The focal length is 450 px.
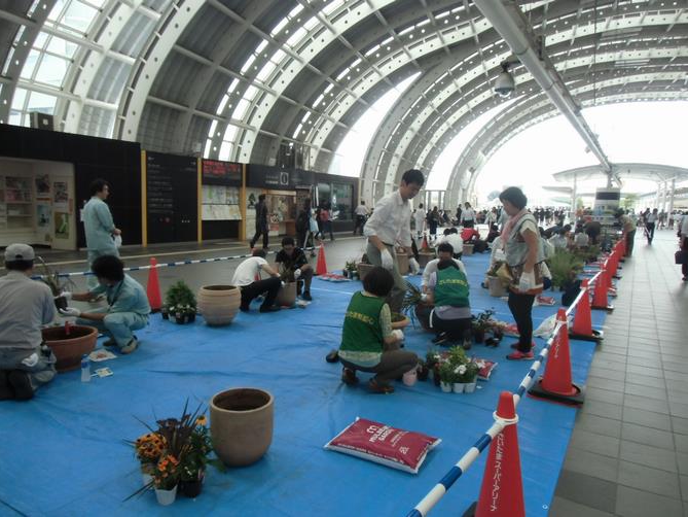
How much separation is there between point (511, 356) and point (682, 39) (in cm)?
2750

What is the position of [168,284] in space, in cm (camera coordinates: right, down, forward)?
(-326, 49, 838)

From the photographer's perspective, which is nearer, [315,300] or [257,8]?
[315,300]

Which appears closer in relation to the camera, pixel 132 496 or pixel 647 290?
pixel 132 496

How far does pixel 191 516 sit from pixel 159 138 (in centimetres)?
1716

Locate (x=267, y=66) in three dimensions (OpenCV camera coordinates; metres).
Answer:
(-3.21, -8.10, 19.09)

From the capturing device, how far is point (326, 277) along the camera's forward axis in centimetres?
968

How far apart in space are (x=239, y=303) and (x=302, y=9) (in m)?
14.6

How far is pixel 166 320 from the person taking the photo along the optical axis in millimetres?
6040

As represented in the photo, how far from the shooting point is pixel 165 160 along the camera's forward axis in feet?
49.9

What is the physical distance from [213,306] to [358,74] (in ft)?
63.3

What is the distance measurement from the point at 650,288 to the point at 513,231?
24.6 feet

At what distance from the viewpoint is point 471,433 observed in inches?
129

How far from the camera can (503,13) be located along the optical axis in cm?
903

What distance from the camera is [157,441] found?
249 cm

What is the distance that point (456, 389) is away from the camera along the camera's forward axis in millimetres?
3985

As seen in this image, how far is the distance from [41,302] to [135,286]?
4.31 ft

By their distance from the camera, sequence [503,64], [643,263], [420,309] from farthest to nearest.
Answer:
[643,263] → [503,64] → [420,309]

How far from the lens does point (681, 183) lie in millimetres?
50259

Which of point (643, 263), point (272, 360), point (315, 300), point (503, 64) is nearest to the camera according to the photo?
point (272, 360)

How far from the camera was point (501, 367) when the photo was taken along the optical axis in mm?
4689

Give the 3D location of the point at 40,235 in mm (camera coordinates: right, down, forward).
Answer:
(-8866, -675, 13210)

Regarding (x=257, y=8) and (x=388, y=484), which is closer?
(x=388, y=484)
